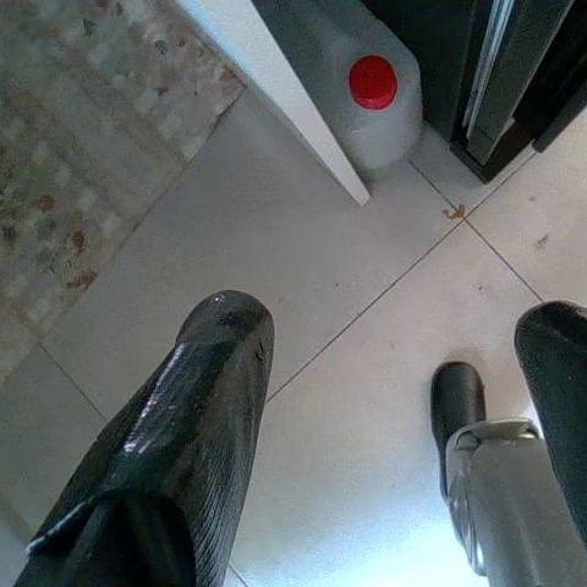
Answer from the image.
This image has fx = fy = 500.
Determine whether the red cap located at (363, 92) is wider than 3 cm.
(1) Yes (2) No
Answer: 1
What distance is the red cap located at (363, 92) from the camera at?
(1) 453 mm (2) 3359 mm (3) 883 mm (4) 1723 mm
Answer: 1
